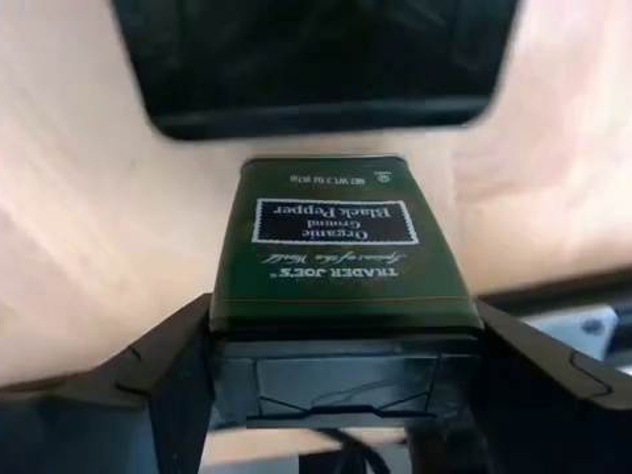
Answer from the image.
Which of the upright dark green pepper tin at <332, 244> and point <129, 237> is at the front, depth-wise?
upright dark green pepper tin at <332, 244>

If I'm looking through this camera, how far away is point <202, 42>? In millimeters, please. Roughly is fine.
137

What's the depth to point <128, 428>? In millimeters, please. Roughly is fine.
54

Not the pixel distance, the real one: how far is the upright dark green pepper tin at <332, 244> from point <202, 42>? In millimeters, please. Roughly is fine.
84

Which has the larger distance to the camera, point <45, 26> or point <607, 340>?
point <607, 340>

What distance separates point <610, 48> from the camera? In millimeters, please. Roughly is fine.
147

